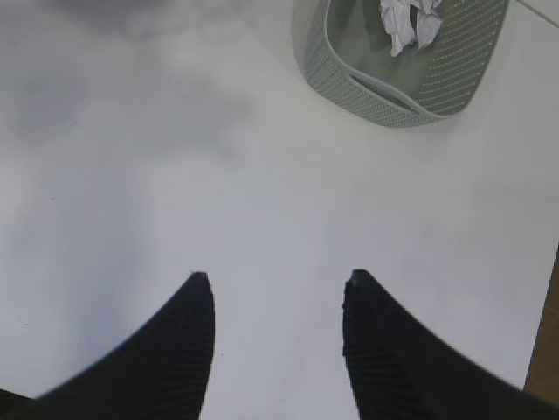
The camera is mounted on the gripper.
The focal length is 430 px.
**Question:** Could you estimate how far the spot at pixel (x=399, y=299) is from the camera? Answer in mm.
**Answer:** Roughly 435 millimeters from the viewpoint.

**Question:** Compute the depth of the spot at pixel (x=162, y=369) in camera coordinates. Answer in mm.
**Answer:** 73 millimeters, roughly.

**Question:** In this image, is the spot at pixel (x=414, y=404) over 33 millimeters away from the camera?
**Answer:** yep

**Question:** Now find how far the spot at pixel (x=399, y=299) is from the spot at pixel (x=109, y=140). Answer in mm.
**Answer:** 315 millimeters

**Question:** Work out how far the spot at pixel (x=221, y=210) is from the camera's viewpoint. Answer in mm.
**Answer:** Roughly 394 millimeters.

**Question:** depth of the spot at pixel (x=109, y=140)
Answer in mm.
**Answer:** 375 millimeters from the camera.

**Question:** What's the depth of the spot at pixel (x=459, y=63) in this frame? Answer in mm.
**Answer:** I'd say 413 millimeters.

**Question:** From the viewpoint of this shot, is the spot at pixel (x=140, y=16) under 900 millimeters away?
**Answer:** yep

